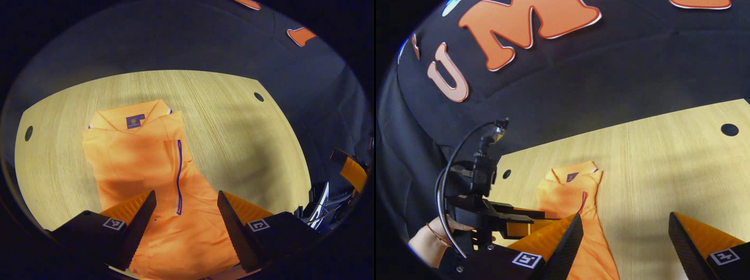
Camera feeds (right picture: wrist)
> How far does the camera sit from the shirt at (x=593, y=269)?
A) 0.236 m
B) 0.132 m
A) 0.236 m
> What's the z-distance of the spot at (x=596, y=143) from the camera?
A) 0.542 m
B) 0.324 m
A) 0.542 m
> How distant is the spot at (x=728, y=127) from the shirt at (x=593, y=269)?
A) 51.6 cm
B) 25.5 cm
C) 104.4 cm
A) 51.6 cm
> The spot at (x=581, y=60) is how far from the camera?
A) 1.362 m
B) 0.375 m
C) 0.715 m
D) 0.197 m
B) 0.375 m
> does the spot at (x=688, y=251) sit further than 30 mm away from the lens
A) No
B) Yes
B) Yes
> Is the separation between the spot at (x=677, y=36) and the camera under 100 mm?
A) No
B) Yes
A) No
